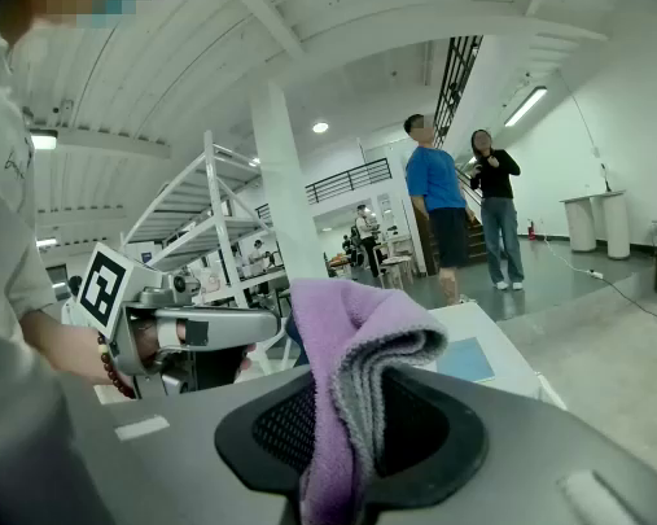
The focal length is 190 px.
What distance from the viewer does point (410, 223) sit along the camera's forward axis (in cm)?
306.5

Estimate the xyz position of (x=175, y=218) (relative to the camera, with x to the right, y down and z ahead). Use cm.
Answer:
(-160.9, -46.0, 179.3)

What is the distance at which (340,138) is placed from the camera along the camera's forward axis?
632.2 cm

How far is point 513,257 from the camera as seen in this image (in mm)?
1454

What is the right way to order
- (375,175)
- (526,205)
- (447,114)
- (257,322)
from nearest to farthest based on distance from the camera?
(257,322) → (526,205) → (447,114) → (375,175)

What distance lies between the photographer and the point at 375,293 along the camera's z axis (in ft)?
0.370

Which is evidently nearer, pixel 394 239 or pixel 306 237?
pixel 306 237

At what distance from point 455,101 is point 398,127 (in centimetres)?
313.6

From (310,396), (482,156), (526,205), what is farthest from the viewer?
(526,205)

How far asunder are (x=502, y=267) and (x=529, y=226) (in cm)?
223.2

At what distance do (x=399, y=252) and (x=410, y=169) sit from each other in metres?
2.404

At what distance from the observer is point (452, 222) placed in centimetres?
121.5

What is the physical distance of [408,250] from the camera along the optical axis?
331.8 centimetres

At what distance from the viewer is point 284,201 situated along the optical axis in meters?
1.421

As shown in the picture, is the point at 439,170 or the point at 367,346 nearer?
the point at 367,346

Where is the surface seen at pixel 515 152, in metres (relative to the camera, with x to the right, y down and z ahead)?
(3.738, -2.331, 2.644)

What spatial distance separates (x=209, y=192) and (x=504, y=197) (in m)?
2.755

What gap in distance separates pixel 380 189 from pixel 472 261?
13.108ft

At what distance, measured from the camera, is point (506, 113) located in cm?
221.1

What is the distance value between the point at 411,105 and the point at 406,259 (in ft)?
17.996

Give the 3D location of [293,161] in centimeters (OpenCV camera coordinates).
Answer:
(-30.1, -83.2, 152.3)

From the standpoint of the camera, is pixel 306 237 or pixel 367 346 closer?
pixel 367 346

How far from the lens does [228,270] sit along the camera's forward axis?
43.01 inches
